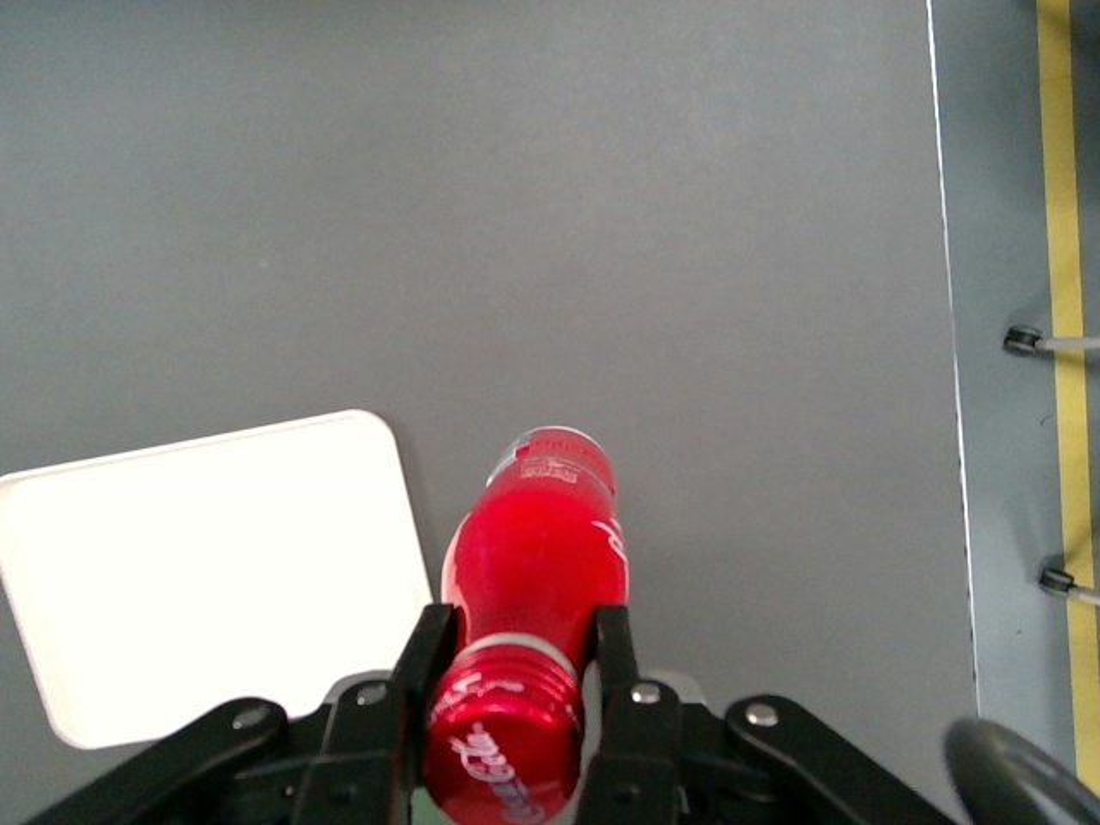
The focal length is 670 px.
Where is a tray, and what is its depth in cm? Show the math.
Location: (207, 549)
Opposite edges: (17, 620), (419, 544)
Size in the image = sqrt((419 - 17)^2 + (620 - 544)^2) = 409 px
Physical size: about 38.1 cm
Distance from the camera = focal length * physical size / size in the image = 670 * 38.1 / 409 = 62.4 cm
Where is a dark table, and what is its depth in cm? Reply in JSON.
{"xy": [688, 258], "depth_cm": 53.6}
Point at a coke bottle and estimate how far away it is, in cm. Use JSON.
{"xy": [530, 585], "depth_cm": 14.0}
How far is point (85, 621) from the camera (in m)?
0.60
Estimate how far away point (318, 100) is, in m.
0.53
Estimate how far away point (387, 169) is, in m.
0.53
